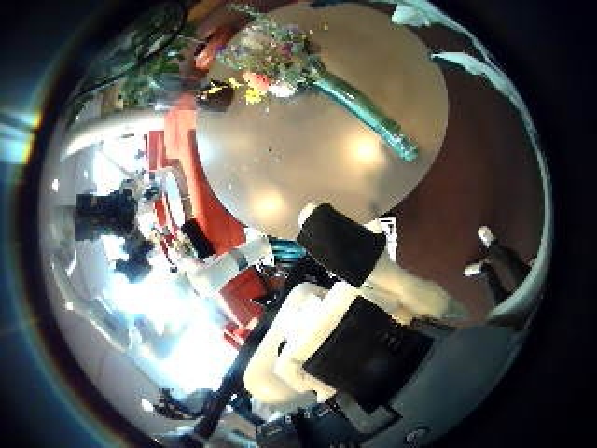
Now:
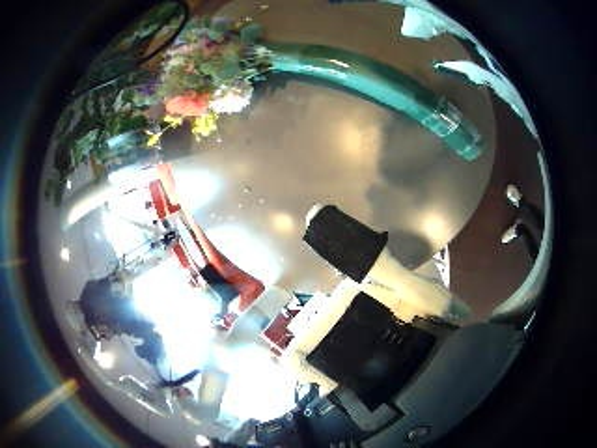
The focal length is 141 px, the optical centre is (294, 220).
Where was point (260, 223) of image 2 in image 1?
[268, 176]
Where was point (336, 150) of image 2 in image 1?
[334, 140]
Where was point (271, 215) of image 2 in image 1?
[279, 171]
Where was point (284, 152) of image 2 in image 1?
[304, 132]
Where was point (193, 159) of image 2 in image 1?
[226, 116]
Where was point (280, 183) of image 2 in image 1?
[294, 151]
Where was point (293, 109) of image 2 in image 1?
[318, 110]
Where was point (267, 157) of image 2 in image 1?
[291, 132]
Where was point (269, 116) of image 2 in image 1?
[302, 108]
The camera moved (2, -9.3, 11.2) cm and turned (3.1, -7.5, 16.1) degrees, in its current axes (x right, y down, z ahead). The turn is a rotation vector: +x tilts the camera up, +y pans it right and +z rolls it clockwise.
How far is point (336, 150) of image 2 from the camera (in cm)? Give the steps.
Match in image 1: (334, 140)
Lens distortion: too large to triangulate
Depth by eye ≈ 15.9 cm
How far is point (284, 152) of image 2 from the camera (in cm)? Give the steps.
Match in image 1: (304, 132)
Lens distortion: too large to triangulate
Depth by eye ≈ 19.5 cm
